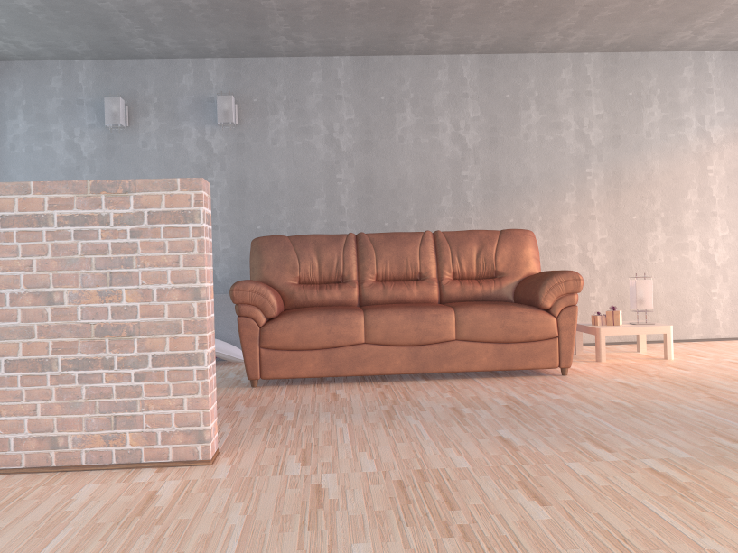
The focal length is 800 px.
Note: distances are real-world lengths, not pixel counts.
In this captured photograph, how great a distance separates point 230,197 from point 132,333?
12.3ft

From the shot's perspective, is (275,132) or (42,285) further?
(275,132)

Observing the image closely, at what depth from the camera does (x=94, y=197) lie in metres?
2.92

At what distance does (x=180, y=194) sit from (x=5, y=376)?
909 millimetres

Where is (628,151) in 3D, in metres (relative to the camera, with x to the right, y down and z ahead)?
(2.19, -1.06, 6.75)

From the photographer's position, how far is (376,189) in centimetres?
663

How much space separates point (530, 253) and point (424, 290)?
0.83 meters

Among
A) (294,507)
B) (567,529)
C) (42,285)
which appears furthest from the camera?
(42,285)

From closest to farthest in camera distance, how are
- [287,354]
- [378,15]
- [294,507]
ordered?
[294,507]
[287,354]
[378,15]

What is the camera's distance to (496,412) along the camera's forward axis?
382 centimetres

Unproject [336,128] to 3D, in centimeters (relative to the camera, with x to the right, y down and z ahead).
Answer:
(-27, -123, 661)

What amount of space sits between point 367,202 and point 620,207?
84.2 inches

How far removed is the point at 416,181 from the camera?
21.8ft

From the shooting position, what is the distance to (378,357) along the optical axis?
4.90 meters

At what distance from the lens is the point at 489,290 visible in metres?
5.53

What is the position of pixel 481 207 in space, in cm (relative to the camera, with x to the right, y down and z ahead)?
(94, -58, 669)

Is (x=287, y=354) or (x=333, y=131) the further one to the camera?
(x=333, y=131)

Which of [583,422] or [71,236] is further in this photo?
[583,422]

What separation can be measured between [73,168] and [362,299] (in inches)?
109

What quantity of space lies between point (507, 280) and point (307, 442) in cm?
270

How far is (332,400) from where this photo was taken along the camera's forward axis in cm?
430

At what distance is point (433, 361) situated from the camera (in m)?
4.91

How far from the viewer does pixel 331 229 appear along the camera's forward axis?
21.7 feet
